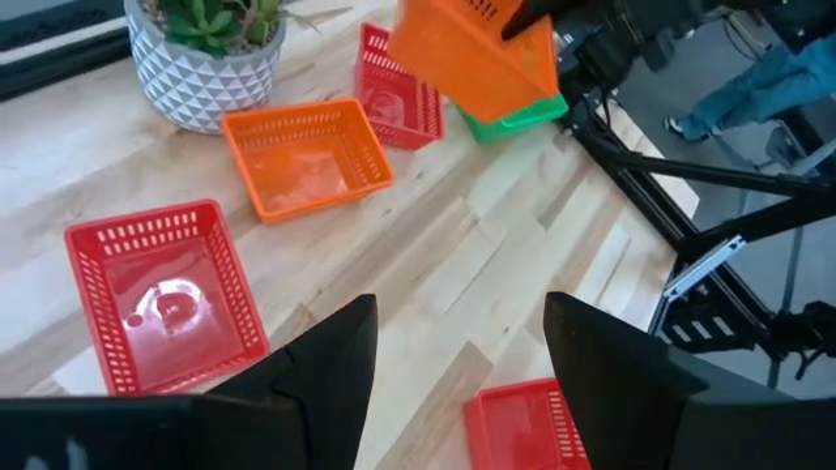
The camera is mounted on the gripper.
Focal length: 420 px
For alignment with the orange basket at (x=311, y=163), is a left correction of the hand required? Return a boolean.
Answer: True
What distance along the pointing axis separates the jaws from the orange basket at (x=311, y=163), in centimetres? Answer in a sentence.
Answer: Looking down the gripper's axis, the fingertips are behind the orange basket at (x=311, y=163) by 41.2 cm.
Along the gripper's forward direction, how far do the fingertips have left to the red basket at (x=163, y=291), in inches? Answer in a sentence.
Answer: Measured along the approach axis, the fingertips are short of the red basket at (x=163, y=291) by 9.9 in.
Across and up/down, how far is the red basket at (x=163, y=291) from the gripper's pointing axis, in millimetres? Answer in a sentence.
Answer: The in-plane displacement from the gripper axis to the red basket at (x=163, y=291) amounts to 251 mm left and 123 mm down.
